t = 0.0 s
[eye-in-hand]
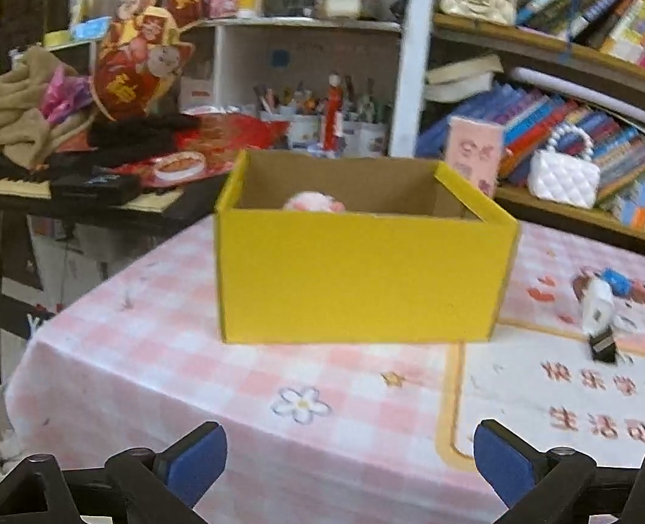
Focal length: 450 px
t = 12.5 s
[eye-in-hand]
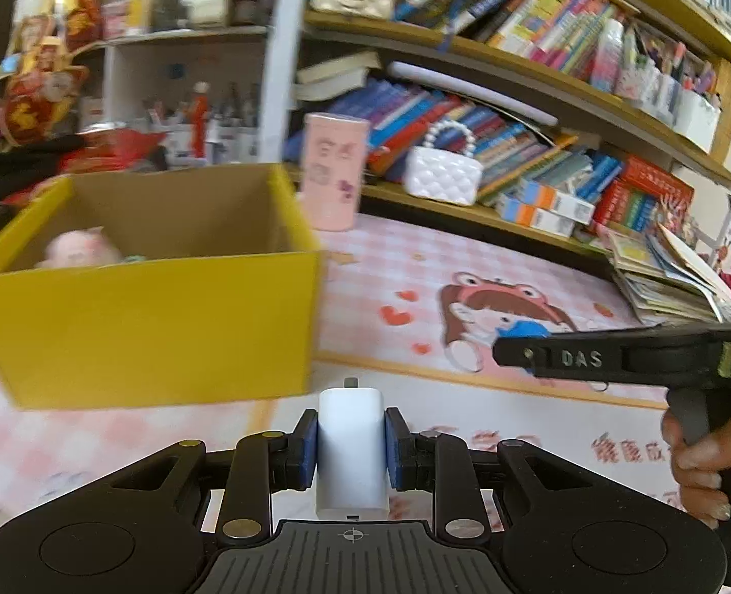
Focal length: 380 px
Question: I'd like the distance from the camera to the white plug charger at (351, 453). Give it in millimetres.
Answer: 117

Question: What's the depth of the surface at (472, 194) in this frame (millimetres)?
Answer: 624

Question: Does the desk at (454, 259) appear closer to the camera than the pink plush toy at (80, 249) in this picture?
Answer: No

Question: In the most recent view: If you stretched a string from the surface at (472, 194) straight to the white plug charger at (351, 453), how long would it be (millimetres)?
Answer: 587

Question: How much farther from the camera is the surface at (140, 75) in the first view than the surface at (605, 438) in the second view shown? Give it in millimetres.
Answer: 540

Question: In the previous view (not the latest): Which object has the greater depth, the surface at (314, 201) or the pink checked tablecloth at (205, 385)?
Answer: surface at (314, 201)

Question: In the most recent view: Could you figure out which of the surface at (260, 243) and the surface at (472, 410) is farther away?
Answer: surface at (260, 243)

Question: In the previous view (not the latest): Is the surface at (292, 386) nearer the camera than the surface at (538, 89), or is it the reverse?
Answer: surface at (292, 386)

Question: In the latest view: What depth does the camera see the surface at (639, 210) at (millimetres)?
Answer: 689

